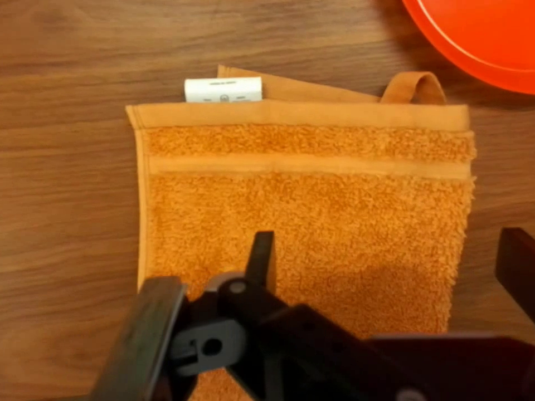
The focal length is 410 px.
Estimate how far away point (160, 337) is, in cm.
9.1
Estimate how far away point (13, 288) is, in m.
0.253
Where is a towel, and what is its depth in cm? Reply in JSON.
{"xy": [338, 170], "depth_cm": 23.8}
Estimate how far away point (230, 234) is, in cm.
24.2
